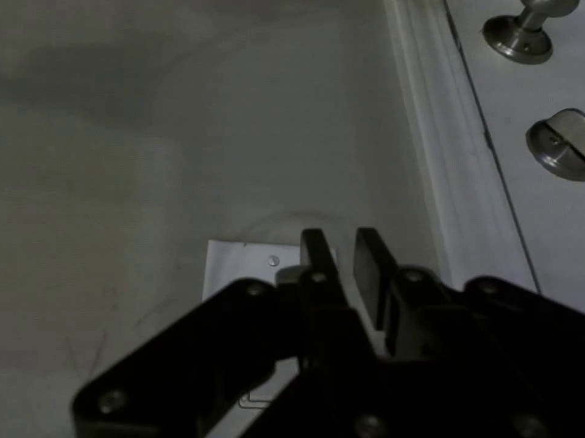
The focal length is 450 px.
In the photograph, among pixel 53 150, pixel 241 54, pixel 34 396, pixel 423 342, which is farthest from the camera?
pixel 241 54

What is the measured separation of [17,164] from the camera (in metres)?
0.282

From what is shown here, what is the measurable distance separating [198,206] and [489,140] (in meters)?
0.252

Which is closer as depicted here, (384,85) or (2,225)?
(2,225)

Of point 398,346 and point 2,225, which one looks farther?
point 2,225

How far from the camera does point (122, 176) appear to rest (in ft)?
0.959

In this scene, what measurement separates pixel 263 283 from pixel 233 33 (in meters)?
0.327

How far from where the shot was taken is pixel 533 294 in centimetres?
12.4

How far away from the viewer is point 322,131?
348 mm

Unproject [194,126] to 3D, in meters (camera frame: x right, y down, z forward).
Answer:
(-0.073, -0.068, 0.326)

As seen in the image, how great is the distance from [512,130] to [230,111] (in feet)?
0.793

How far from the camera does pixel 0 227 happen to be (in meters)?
0.257

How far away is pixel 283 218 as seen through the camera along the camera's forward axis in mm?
296

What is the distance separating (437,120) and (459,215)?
0.090 meters

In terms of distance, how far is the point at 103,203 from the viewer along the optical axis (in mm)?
278

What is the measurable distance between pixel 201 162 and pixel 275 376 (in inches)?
6.07

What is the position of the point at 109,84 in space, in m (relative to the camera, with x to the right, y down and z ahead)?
(-0.140, -0.103, 0.333)

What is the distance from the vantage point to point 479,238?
0.307 meters

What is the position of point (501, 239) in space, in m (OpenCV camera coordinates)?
(0.141, 0.014, 0.313)

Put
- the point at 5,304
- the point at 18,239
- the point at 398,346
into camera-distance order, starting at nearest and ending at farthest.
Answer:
the point at 398,346 → the point at 5,304 → the point at 18,239

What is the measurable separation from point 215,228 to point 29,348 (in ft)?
0.401

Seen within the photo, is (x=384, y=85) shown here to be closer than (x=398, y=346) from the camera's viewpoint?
No

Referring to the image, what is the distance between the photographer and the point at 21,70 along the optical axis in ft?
1.061
